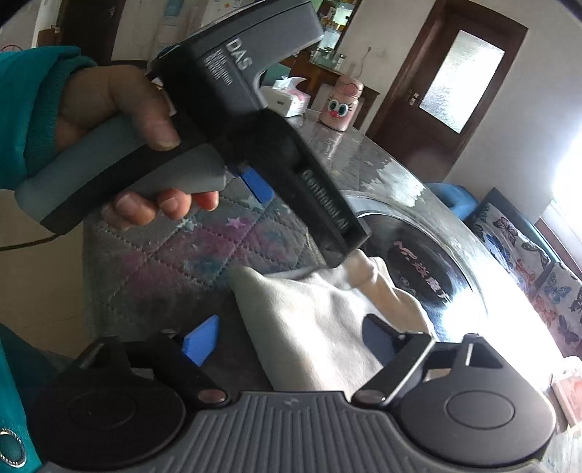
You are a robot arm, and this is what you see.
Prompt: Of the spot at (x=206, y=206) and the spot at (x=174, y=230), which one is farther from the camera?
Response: I think the spot at (x=174, y=230).

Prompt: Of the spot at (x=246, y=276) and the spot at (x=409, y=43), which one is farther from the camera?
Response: I think the spot at (x=409, y=43).

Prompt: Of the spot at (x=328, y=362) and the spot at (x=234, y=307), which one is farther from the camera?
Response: I think the spot at (x=234, y=307).

